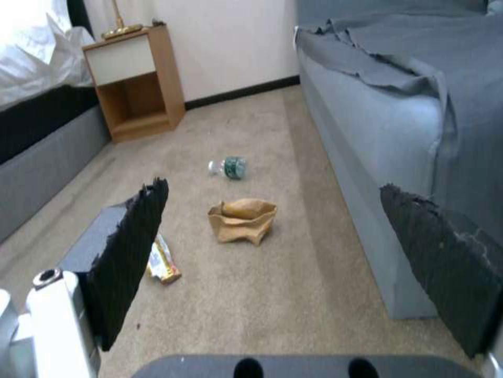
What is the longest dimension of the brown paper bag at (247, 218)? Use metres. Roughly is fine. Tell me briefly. Roughly 0.17 m.
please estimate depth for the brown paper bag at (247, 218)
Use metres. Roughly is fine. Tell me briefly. Depth: 0.71 m.
